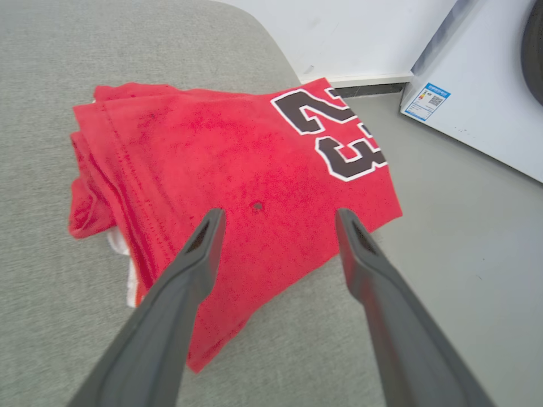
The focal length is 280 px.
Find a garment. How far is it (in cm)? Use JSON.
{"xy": [232, 170], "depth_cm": 19.1}
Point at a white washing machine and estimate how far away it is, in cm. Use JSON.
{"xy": [508, 113], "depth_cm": 72.8}
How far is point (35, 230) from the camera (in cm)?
16.2
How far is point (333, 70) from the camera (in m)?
0.724
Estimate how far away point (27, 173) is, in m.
0.175
